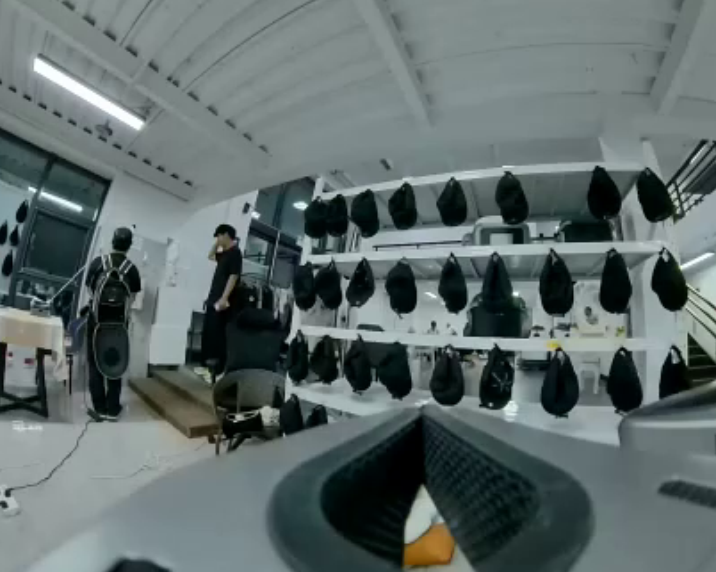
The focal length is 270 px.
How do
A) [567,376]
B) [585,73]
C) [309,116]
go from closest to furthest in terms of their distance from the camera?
[567,376] < [585,73] < [309,116]

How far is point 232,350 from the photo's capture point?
232.5 centimetres

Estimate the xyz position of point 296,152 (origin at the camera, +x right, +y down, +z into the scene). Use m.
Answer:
(-0.739, -1.503, 2.923)

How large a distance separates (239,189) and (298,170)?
3.874 ft

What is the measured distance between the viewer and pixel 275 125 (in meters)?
2.502

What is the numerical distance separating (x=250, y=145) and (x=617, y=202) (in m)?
3.309

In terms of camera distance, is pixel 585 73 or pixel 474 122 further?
pixel 474 122

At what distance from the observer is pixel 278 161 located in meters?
3.073

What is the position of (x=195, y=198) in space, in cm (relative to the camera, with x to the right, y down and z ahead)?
(-258.5, -132.2, 396.4)

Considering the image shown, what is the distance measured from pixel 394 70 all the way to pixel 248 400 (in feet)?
8.237

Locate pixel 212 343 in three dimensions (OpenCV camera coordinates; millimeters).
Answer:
(-1691, 652, 3038)

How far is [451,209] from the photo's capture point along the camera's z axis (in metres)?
1.201

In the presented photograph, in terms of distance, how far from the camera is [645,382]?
0.923m

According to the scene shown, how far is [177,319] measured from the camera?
3.643m

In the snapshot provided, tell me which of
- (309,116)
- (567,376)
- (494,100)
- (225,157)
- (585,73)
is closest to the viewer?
(567,376)

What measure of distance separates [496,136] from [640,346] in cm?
200.5

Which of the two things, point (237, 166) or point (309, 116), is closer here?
point (309, 116)

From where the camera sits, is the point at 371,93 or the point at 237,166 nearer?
the point at 371,93

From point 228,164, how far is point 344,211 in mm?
2470

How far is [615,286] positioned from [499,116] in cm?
187.3

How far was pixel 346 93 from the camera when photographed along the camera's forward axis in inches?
78.62

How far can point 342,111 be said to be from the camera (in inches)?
86.70

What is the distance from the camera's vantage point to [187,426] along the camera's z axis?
201.4 cm
